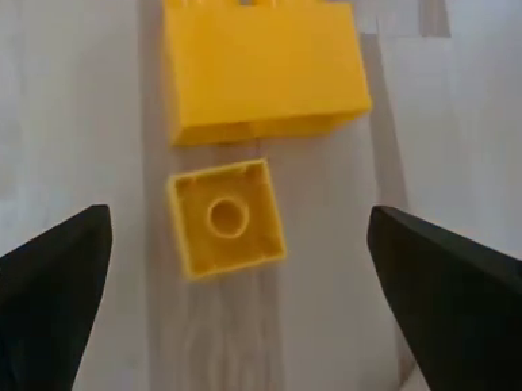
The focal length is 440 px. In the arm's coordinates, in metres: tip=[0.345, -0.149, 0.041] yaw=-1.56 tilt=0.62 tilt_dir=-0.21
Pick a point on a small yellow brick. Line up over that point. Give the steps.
Small yellow brick: pixel (227, 219)
Where the gripper would land: (222, 236)
Offset right in the image ≈ 0.002 m
Offset up in the image ≈ 0.005 m
Image right, in the arm's axes = (cos(yaw), sin(yaw)) = (cos(-1.56), sin(-1.56)) = (0.011, -1.000)
Image up, in the arm's axes = (-sin(yaw), cos(yaw)) = (1.000, 0.011)
Move = offset right × image right + offset up × image up = 0.002 × (0.011, -1.000) + 0.005 × (1.000, 0.011) = (0.005, -0.002) m
Target = tip + move = (0.345, -0.149) + (0.005, -0.002) = (0.350, -0.151) m
Length of the move = √(0.005² + (-0.002)²) = 0.005 m
Lined up already (within 0.02 m)? 0.005 < 0.02, so yes
